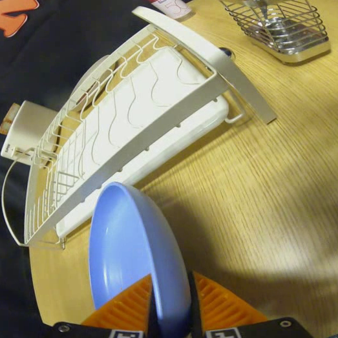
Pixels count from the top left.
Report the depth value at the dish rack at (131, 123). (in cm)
30.9
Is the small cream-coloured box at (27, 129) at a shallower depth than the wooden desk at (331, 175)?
No.
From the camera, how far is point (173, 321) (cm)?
7.5
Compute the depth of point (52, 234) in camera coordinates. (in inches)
14.4
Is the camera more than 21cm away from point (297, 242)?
No.
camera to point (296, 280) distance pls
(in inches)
4.1
